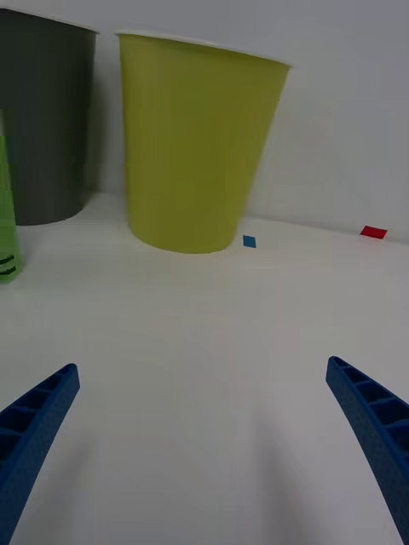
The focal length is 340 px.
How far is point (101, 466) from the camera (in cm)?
19.5
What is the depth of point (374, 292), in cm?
43.1
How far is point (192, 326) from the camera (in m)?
0.32
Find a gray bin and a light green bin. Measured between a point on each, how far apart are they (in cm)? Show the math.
Gray bin: at (42, 120), depth: about 37.2 cm
Light green bin: at (192, 140), depth: about 35.5 cm
Offset across the image: about 17.3 cm
Depth offset = 37.2 - 35.5 = 1.7 cm
Distance = sqrt(offset across the image^2 + depth offset^2) = sqrt(17.3^2 + 1.7^2) = 17.4 cm
